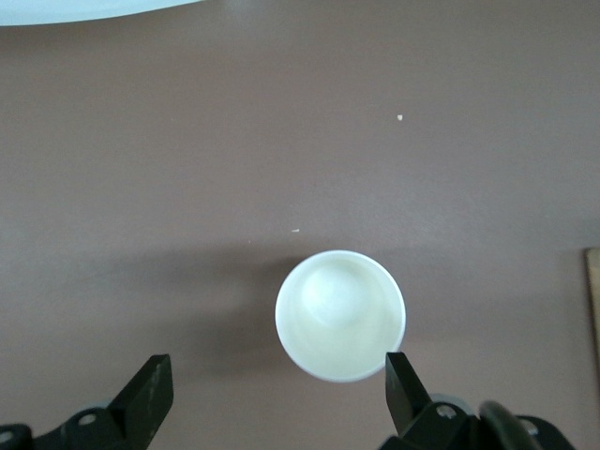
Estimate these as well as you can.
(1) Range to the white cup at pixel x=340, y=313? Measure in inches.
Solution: Around 11.3 in.
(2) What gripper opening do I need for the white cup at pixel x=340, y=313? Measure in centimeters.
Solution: Something like 7.8 cm.
